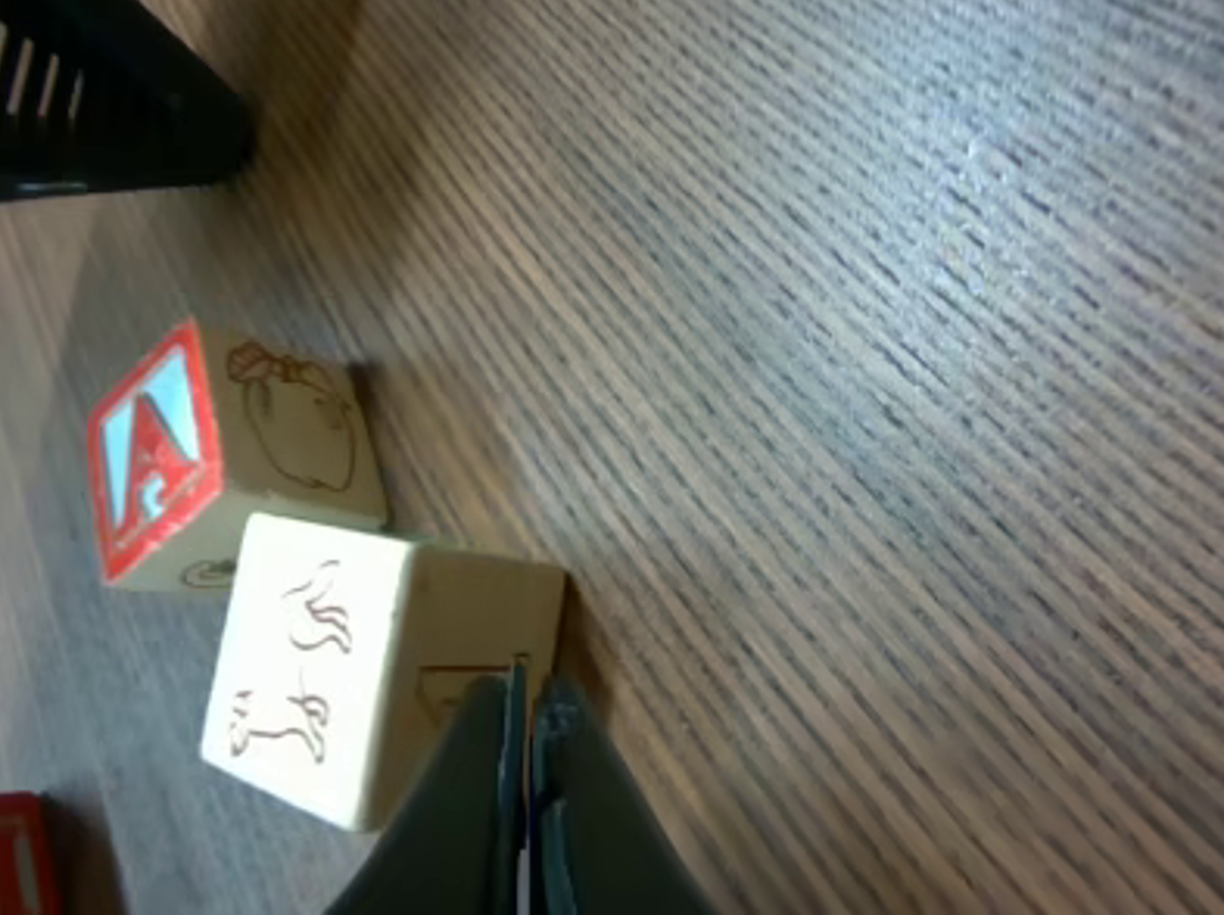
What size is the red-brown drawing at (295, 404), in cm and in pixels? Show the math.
True size ≈ 2.4 cm
Edge pixels: (269, 352), (339, 491)
Apparent size = √((339 − 269)² + (491 − 352)²) = 156 px
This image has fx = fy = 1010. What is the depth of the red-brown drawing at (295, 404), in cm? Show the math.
Depth = focal length × true size ÷ apparent size = 1010 × 2.4 ÷ 156 = 15.5 cm
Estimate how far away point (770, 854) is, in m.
0.105
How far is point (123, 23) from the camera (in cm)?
17.6
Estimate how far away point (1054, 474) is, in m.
0.096
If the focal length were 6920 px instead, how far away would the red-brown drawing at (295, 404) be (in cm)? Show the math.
Depth = focal length × true size ÷ apparent size = 6920 × 2.4 ÷ 156 = 106.5 cm
